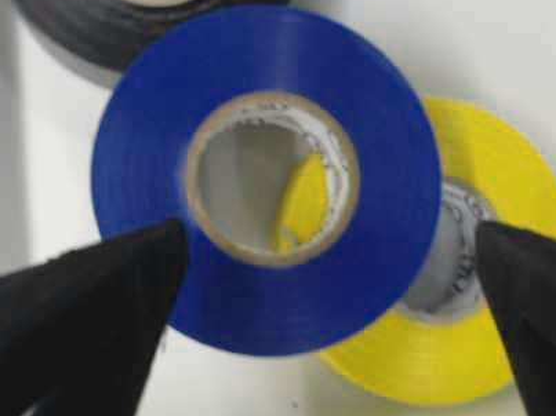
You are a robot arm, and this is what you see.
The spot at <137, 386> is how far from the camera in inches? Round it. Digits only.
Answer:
5
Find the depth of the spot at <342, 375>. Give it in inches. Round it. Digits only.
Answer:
9
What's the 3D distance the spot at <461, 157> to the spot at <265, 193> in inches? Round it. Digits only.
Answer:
2
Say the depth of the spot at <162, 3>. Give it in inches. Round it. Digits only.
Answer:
8
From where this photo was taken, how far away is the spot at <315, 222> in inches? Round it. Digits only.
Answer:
8
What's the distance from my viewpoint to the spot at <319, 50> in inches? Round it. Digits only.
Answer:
8
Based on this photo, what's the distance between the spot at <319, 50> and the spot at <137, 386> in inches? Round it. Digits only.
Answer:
4
